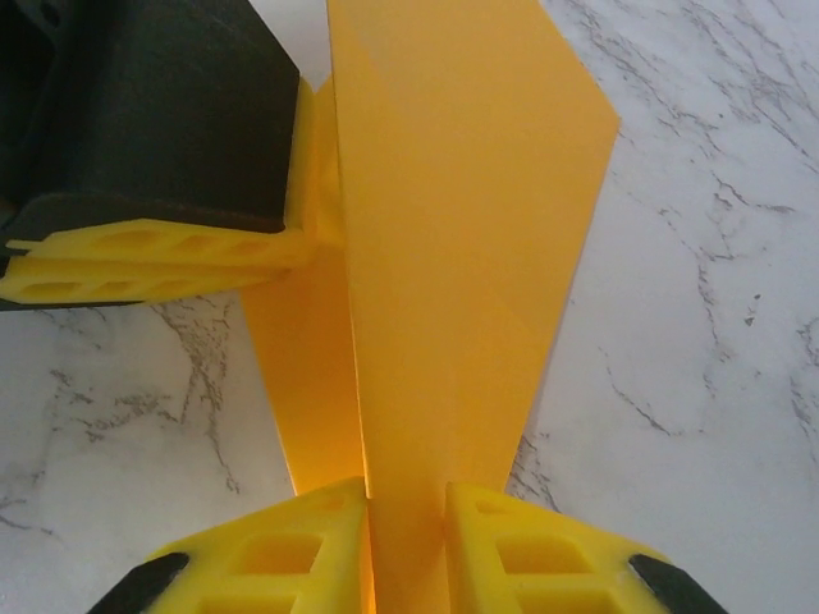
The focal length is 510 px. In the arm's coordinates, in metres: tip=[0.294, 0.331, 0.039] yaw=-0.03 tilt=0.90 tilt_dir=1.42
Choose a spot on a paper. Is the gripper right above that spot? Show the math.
Paper: at (448, 230)
Where the gripper would land: (405, 510)
Gap right in the picture ≈ 0.014 m
Gap up in the picture ≈ 0.075 m
Picture right, in the arm's axes = (cos(yaw), sin(yaw)) = (cos(-0.03), sin(-0.03)) = (1.000, -0.030)
Picture up, in the arm's axes = (-sin(yaw), cos(yaw)) = (0.030, 1.000)
Move = gap right * picture right + gap up * picture up = 0.014 * (1.000, -0.030) + 0.075 * (0.030, 1.000) = (0.016, 0.075) m
Target = tip + move = (0.294, 0.331) + (0.016, 0.075) = (0.310, 0.406) m
Distance to move = sqrt(0.016^2 + 0.075^2) = 0.077 m
Lined up (within 0.02 m)? 0.077 >= 0.02, so no
